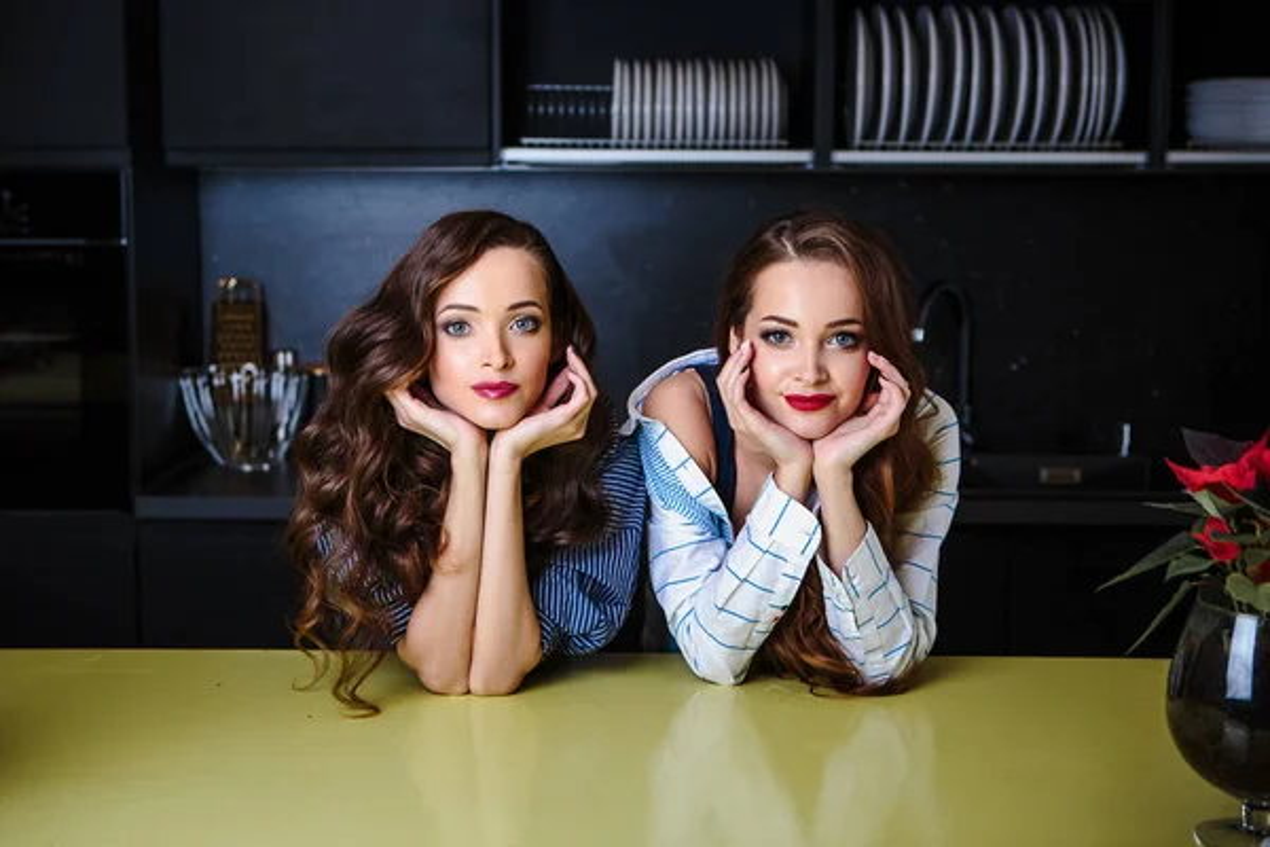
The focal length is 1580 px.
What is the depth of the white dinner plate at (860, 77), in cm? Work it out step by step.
Edge pixels: (861, 8), (858, 147)
True size ≈ 25.1 cm
Size in pixels = √((861 − 858)² + (147 − 8)²) = 139 px
Distance = focal length × true size ÷ size in pixels = 1580 × 25.1 ÷ 139 = 285.3 cm
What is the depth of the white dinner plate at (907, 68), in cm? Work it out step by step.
Edge pixels: (903, 9), (905, 144)
True size ≈ 24.5 cm
Size in pixels = √((905 − 903)² + (144 − 9)²) = 135 px
Distance = focal length × true size ÷ size in pixels = 1580 × 24.5 ÷ 135 = 286.7 cm
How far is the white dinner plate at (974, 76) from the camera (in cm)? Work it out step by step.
Edge pixels: (971, 7), (971, 145)
True size ≈ 25.2 cm
Size in pixels = 145 − 7 = 138 px
Distance = focal length × true size ÷ size in pixels = 1580 × 25.2 ÷ 138 = 288.5 cm
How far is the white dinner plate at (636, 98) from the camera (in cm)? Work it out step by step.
Edge pixels: (637, 60), (634, 146)
True size ≈ 15.8 cm
Size in pixels = √((637 − 634)² + (146 − 60)²) = 86 px
Distance = focal length × true size ÷ size in pixels = 1580 × 15.8 ÷ 86 = 290.3 cm
